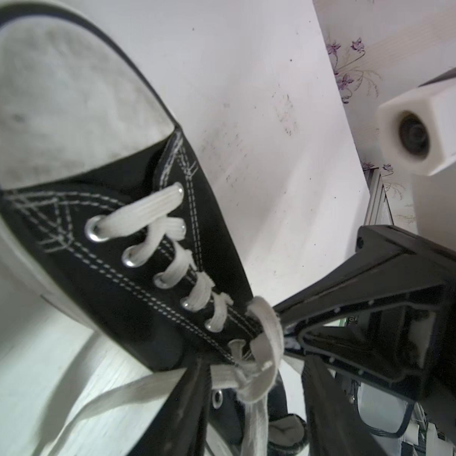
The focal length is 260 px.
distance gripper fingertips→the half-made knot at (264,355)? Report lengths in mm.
30
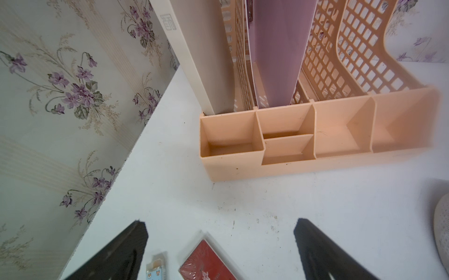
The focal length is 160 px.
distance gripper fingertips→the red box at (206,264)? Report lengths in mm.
155
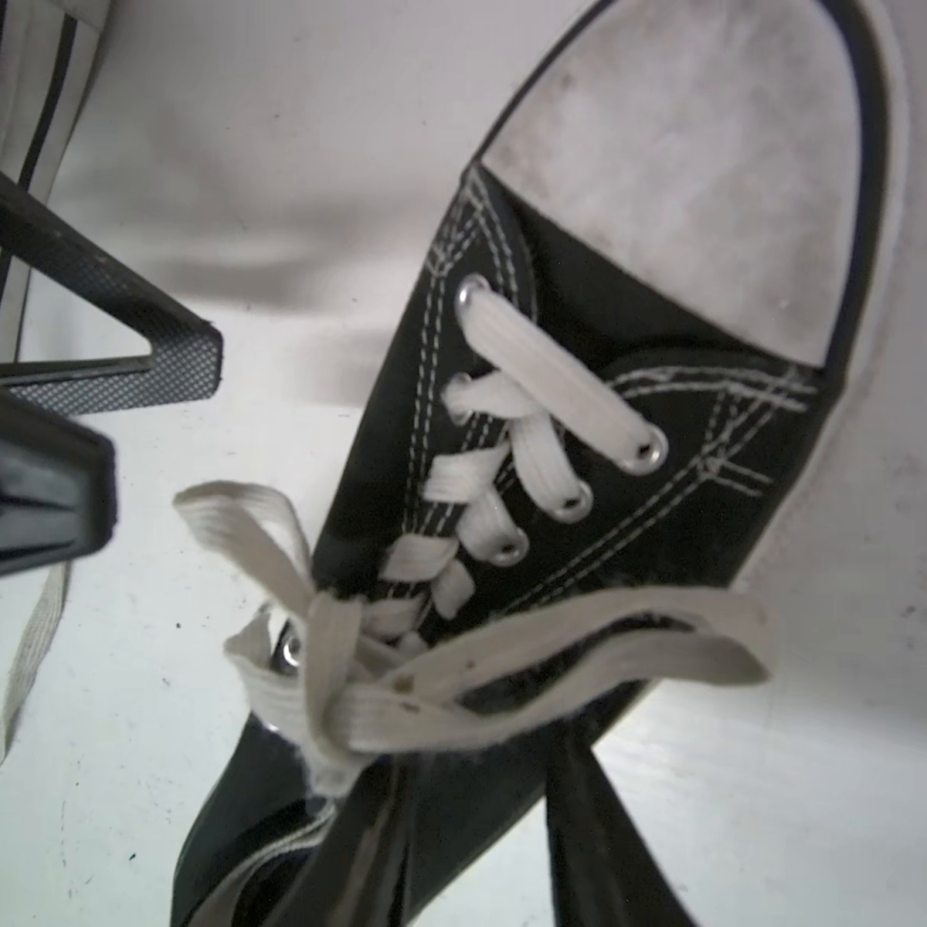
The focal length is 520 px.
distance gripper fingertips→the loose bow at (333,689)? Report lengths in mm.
32
